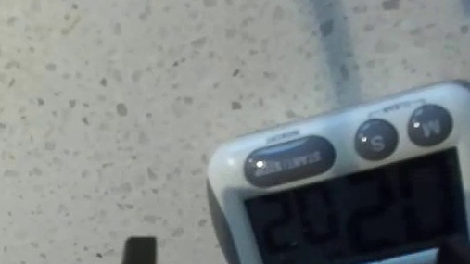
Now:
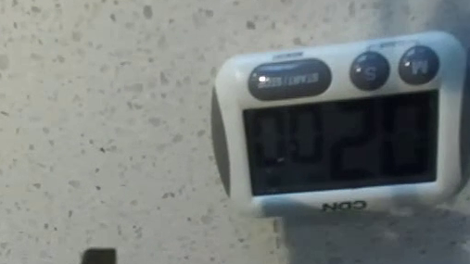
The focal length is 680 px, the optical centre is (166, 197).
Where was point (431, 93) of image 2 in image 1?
[448, 151]
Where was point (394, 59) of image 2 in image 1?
[401, 123]
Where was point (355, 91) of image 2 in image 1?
[363, 163]
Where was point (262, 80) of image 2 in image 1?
[260, 165]
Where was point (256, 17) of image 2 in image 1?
[240, 96]
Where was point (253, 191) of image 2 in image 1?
out of view
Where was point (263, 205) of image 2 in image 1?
out of view
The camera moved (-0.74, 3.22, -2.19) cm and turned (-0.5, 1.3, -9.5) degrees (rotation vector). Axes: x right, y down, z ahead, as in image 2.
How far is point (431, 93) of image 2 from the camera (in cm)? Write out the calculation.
In image 1: (448, 151)
Lens distortion: small
Without the rotation = (448, 151) rotated by (0.5, -1.3, 9.5) degrees = (434, 191)
Disparity in y = 191 - 93 = 98 px
Pixels from centre = 191 - 197 = -6 px
Depth = (focal length * move down - pixels from centre * move ahead) / disparity = (680 * 3.22 - (-6) * (-2.19)) / 98 = (2189.6 - 13.14) / 98 = 2176.46 / 98 = 22.2 cm
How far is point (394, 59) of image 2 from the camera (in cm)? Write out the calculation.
In image 1: (401, 123)
Lens distortion: small
Without the rotation = (401, 123) rotated by (0.5, -1.3, 9.5) degrees = (393, 156)
Disparity in y = 156 - 59 = 97 px
Pixels from centre = 156 - 197 = -41 px
Depth = (focal length * move down - pixels from centre * move ahead) / disparity = (680 * 3.22 - (-41) * (-2.19)) / 97 = (2189.6 - 89.79) / 97 = 2099.81 / 97 = 21.6 cm
